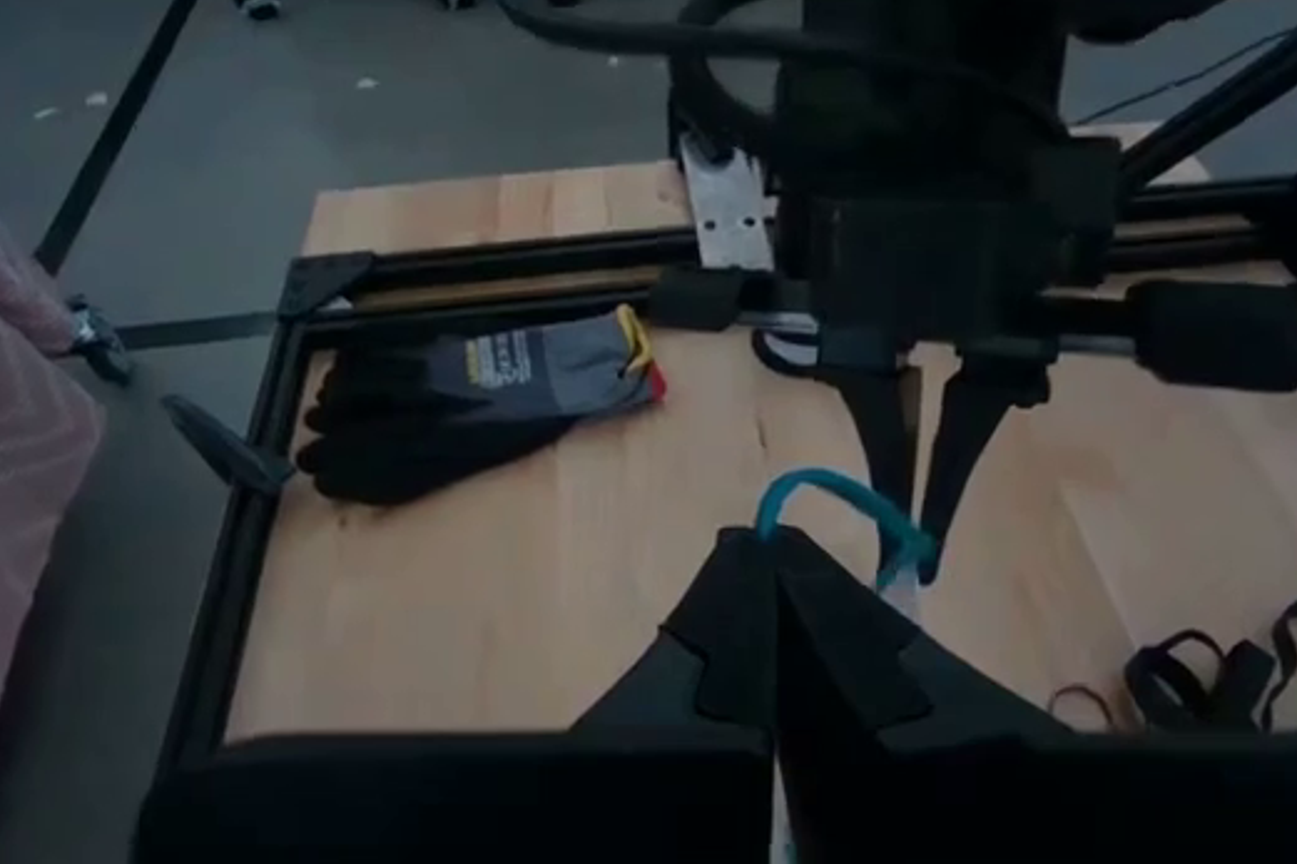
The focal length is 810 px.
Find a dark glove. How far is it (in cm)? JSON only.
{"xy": [434, 412], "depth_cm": 50.3}
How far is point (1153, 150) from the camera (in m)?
0.529
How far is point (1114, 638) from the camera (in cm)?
42.5
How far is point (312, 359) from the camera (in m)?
0.550
